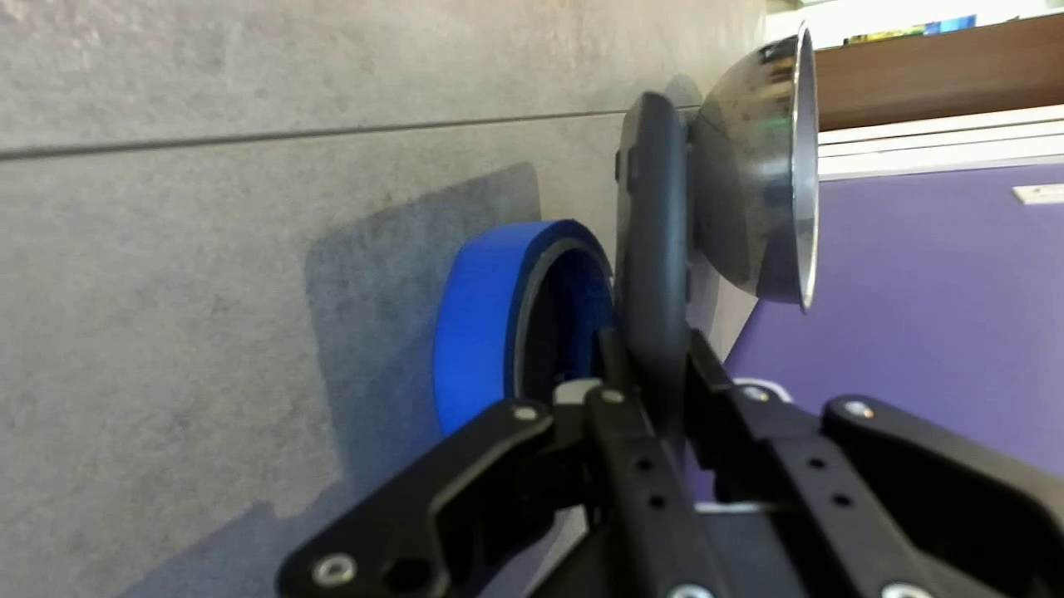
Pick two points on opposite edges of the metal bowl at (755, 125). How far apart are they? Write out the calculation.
Real size ≈ 15.8 cm
Opposite edges: (754, 52), (754, 294)
Apparent size = 294 - 52 = 242 px
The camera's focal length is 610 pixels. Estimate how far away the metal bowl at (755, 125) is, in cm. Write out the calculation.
Distance = focal length * real size / apparent size = 610 * 15.8 / 242 = 39.8 cm
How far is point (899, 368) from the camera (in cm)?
63.1
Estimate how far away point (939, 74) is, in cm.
244.9
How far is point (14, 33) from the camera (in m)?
0.091
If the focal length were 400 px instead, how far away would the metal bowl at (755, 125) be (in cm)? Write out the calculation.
Distance = focal length * real size / apparent size = 400 * 15.8 / 242 = 26.1 cm
